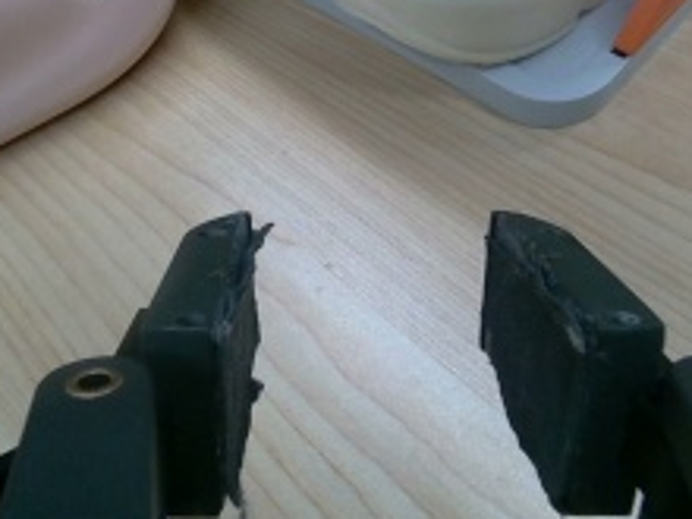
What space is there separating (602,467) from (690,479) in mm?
15

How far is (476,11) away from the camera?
190 mm

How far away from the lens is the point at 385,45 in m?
0.24

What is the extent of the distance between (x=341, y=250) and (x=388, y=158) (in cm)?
3.5

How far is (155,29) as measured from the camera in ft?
0.79

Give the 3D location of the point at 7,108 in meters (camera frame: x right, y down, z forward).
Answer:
(-0.115, -0.051, 0.225)

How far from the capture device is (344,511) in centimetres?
16.9

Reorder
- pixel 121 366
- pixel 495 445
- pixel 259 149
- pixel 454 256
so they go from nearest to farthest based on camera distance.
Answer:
pixel 121 366 < pixel 495 445 < pixel 454 256 < pixel 259 149

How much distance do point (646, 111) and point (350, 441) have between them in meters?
0.14

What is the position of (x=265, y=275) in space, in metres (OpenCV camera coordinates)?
(-0.024, 0.005, 0.202)

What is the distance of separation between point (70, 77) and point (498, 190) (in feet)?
0.49

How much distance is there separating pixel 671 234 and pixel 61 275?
18.1 cm

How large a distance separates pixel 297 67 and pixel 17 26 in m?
0.09

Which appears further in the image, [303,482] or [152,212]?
[152,212]

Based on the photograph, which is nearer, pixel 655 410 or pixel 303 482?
pixel 655 410

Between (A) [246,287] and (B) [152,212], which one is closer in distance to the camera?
(A) [246,287]

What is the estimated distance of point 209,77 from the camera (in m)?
0.24

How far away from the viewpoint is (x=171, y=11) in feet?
0.86

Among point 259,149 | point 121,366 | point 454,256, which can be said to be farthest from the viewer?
point 259,149

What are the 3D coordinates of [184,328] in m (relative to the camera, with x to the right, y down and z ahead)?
(-0.018, 0.008, 0.074)

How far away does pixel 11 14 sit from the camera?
20.7 cm

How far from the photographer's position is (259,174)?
0.22 metres

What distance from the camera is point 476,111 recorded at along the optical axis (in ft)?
0.72
